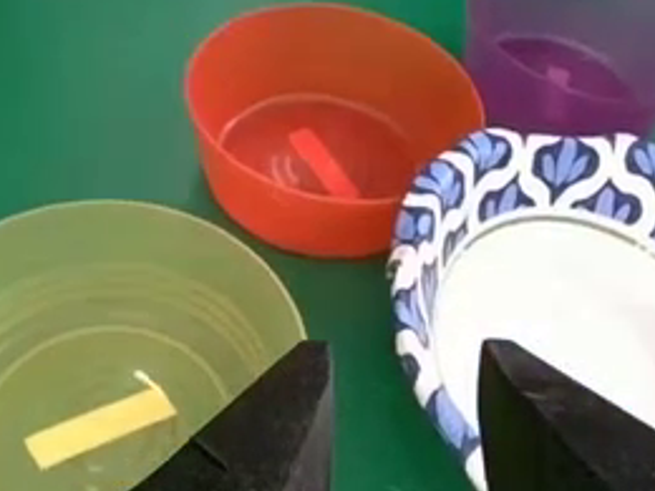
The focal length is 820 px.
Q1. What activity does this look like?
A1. Possibly sorting strips into containers by colour.

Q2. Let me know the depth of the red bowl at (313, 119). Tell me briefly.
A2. It's 37.2 centimeters away.

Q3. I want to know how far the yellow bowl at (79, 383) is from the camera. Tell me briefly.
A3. It's roughly 27.3 centimeters from the lens.

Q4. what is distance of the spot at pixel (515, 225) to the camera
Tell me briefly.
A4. I'd say 32.7 centimeters.

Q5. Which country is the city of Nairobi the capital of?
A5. Nairobi is the capital of Kenya.

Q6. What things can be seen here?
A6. Three coloured containers with small strips inside, a patterned plate, dark gripper fingers and a green surface.

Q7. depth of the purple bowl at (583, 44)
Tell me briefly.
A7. 43.4 centimeters from the camera.

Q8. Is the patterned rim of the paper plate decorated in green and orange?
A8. No, the plate's rim has a blue and white pattern.

